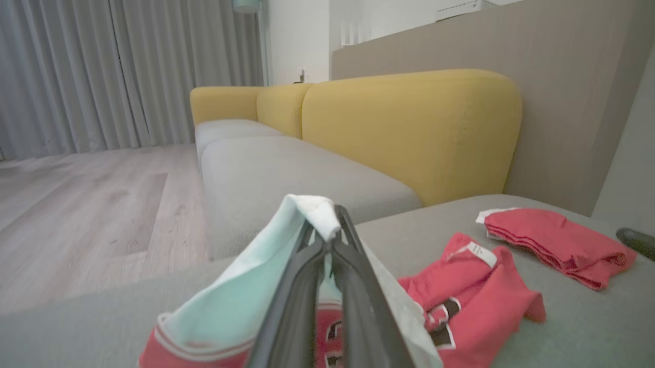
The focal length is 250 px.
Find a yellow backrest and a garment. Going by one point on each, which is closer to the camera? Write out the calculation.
Yellow backrest: pixel (426, 124), depth: about 73.6 cm
Garment: pixel (472, 294), depth: about 25.2 cm
Compare the depths: 25.2 < 73.6
Closer to the camera: garment
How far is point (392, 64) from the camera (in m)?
1.25
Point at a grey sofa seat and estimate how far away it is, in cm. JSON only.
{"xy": [258, 169], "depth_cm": 84.0}
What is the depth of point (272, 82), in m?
2.97
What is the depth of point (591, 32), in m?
0.60
